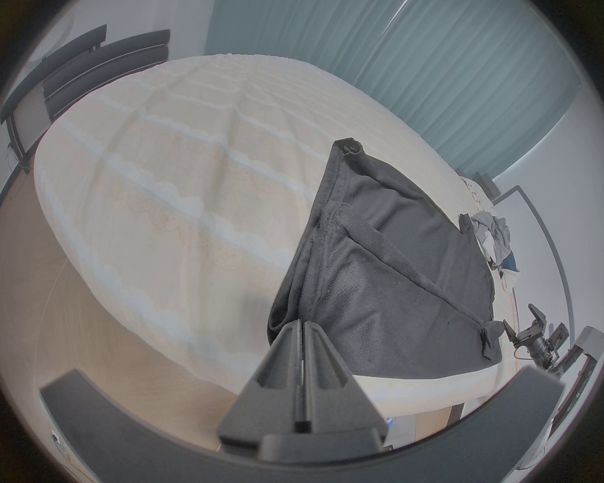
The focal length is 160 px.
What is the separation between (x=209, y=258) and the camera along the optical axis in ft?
0.332

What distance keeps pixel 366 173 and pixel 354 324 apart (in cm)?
19.5

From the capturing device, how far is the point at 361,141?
28.5cm

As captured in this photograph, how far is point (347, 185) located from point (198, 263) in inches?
6.69

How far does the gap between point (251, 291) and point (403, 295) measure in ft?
0.476

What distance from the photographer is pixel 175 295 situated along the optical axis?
0.084 metres

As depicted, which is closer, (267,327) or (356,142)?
(267,327)

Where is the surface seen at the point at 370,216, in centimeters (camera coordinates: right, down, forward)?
(7.9, -2.9, 17.6)

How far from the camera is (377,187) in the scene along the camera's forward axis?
21.5cm

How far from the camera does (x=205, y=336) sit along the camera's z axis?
82 mm

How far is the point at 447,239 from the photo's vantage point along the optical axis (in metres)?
0.252

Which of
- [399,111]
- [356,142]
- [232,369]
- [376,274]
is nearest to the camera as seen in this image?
[232,369]

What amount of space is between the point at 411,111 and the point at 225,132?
1.642 metres

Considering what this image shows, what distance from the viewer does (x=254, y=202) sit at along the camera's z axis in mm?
133

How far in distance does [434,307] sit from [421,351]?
58 mm

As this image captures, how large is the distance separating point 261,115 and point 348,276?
0.795 feet

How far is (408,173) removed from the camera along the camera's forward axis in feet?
1.046

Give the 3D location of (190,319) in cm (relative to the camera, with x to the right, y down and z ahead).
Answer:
(-6.8, 4.7, 8.3)

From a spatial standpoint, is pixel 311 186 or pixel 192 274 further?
pixel 311 186

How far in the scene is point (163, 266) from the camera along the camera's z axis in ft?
0.284

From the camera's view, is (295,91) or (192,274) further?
(295,91)

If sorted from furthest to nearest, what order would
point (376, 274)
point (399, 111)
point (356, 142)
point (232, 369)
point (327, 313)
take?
1. point (399, 111)
2. point (356, 142)
3. point (376, 274)
4. point (327, 313)
5. point (232, 369)

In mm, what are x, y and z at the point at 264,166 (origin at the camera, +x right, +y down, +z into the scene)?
(-37, -76, 155)
